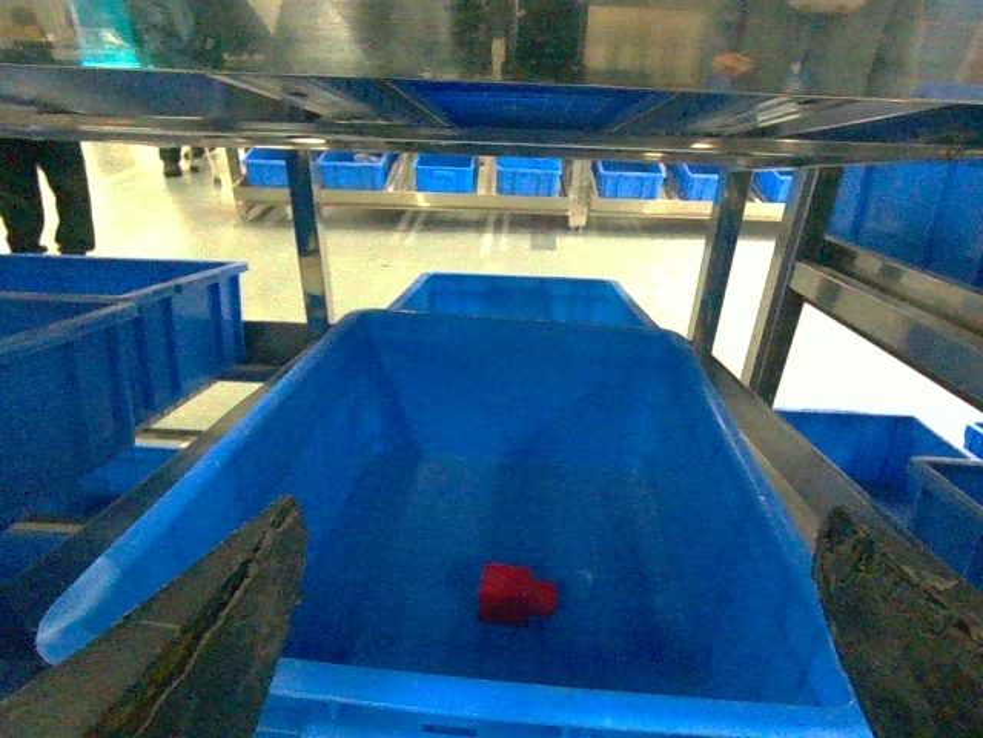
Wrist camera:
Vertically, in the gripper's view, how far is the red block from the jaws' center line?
Down: 0.294 m.

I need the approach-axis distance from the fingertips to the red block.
0.243 m.

